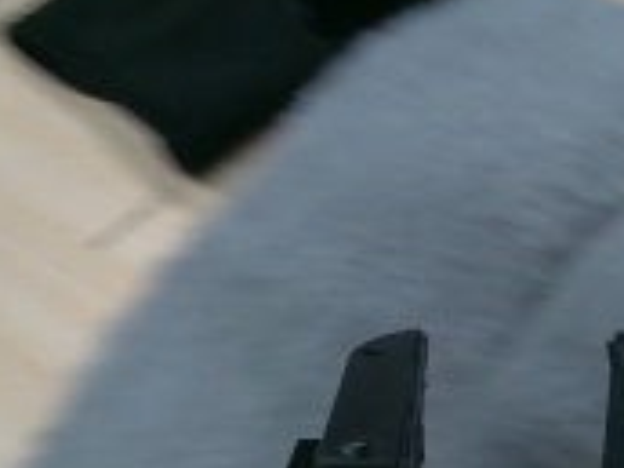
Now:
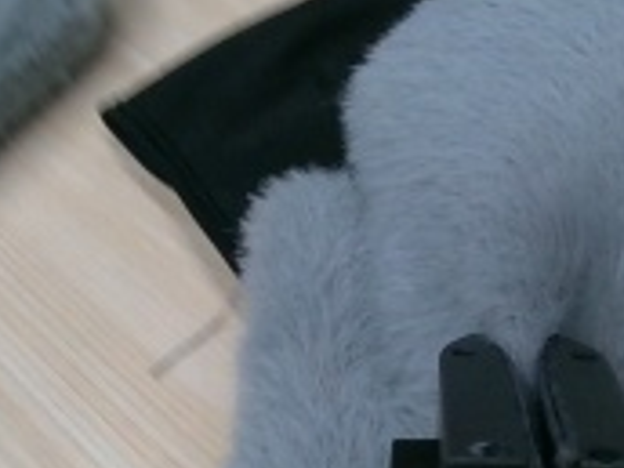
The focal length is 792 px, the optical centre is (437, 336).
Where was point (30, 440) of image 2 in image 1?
out of view
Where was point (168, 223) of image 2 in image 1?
[73, 111]
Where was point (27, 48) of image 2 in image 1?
out of view
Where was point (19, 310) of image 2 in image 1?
out of view
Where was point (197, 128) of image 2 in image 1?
[92, 16]
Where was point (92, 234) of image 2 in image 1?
out of view
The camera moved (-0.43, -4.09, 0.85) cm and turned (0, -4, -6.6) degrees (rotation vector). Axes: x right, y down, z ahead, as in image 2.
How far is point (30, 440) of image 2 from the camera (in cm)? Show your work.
Same point in image 1: out of view, so can't triangulate
Depth ≈ 18.1 cm
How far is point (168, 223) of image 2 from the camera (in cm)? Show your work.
Same point in image 1: (73, 111)
Lens distortion: small
Corrected for the turn = (73, 111) rotated by (0, 4, 6.6) degrees = (165, 81)
Shift in y = 81 - 223 = -142 px
Pixels from centre = 81 - 336 = -255 px
Depth = (focal length × move down - pixels from centre × move ahead) / shift = (792 × (-4.09) - (-255) × 0.85) / (-142) = (-3239.28 - (-216.75)) / (-142) = -3022.53 / (-142) = 21.3 cm
